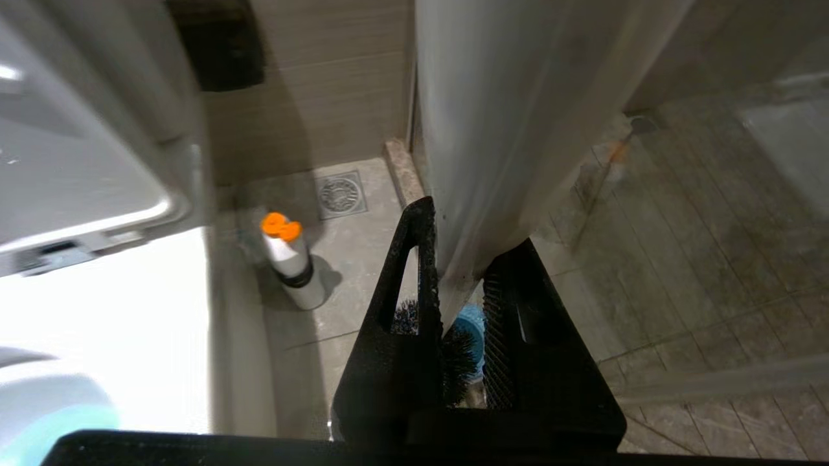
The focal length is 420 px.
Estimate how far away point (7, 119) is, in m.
0.234
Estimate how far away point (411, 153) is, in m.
0.849
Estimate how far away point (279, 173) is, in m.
0.849
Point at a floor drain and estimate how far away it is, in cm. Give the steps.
Position in the image: (340, 198)
Opposite edges: (318, 200), (362, 190)
Size in the image = sqrt((362 - 318)**2 + (200 - 190)**2) = 45 px
Real size ~ 9.3 cm
Distance = focal length * real size / size in the image = 420 * 9.3 / 45 = 86.8 cm
